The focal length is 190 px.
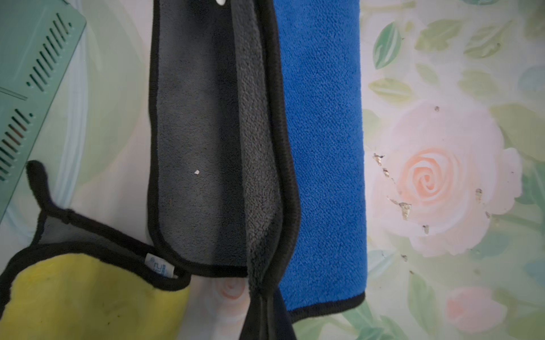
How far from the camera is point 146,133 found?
0.536 feet

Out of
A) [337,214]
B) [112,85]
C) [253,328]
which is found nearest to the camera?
[253,328]

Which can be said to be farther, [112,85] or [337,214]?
[112,85]

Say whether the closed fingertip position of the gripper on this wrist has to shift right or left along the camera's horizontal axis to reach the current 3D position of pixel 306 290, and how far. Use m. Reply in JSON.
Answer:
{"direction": "right", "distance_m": 0.023}

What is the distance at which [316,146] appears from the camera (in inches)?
4.83

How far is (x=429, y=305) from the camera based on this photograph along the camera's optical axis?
146 millimetres

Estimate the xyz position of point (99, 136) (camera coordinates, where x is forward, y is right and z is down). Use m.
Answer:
(0.166, -0.147, -0.034)

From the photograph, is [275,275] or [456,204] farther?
[456,204]

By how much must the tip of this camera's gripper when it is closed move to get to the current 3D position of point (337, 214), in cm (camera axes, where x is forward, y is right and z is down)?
(2.3, 4.3, -2.9)

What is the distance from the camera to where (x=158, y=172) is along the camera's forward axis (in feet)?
0.530

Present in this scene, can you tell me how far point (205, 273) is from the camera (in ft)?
0.504

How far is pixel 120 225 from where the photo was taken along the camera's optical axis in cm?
16.3

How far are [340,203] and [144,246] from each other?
6.24 inches

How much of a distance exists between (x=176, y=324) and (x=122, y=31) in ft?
0.755

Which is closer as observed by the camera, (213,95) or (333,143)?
(333,143)

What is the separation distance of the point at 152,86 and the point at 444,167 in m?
0.247

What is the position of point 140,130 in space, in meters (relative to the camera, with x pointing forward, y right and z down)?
(0.164, -0.110, -0.039)

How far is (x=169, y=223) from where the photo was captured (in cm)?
15.9

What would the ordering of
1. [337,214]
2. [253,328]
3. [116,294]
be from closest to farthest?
[253,328], [337,214], [116,294]

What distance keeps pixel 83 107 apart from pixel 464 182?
0.321 m

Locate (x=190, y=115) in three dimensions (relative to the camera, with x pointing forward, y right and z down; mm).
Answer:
(161, -65, -50)

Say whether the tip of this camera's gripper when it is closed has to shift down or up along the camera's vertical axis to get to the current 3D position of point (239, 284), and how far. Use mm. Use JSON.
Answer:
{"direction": "down", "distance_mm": 30}

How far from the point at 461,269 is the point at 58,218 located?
330 mm

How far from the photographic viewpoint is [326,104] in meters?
0.125

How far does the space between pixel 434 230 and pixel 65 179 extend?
31.0 centimetres

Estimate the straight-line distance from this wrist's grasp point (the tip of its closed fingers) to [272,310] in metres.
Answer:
0.021

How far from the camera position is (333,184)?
0.121 m
